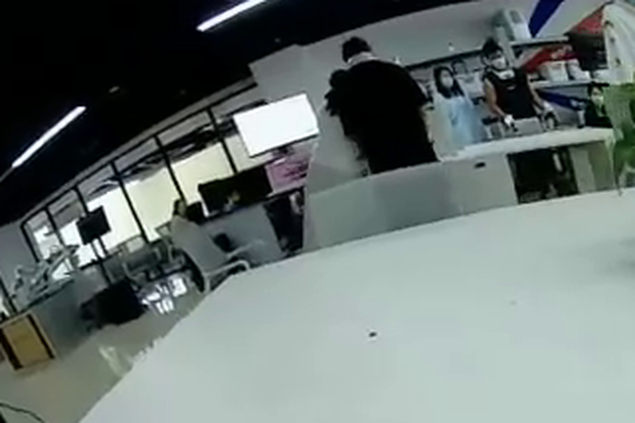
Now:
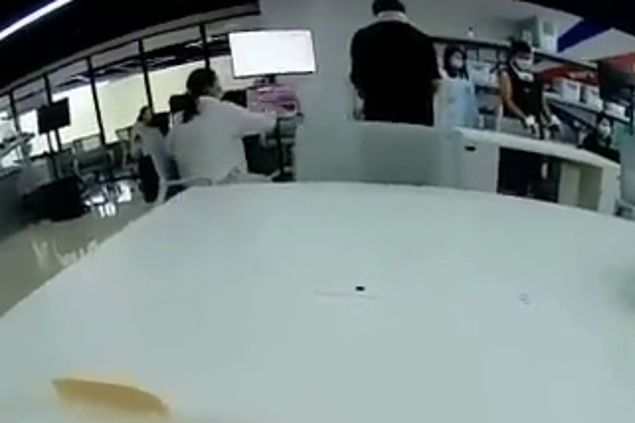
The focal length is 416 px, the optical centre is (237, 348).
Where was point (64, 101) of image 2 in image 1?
[99, 209]
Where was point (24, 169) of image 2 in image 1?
[76, 279]
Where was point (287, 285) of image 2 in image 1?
[315, 345]
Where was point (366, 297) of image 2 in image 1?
[382, 339]
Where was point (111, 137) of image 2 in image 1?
[153, 235]
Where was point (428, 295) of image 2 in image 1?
[430, 324]
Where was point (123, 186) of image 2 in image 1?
[175, 280]
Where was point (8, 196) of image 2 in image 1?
[67, 307]
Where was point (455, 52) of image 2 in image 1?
[442, 71]
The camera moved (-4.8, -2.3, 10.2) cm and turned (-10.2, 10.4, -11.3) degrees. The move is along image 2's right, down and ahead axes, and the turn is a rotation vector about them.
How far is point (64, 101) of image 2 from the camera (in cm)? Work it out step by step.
Match in image 1: (99, 209)
Lens distortion: too large to triangulate
Depth by eye ~ 349.0 cm
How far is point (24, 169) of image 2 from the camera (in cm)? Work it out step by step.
Match in image 1: (76, 279)
Lens distortion: too large to triangulate
Depth by eye ~ 403.7 cm
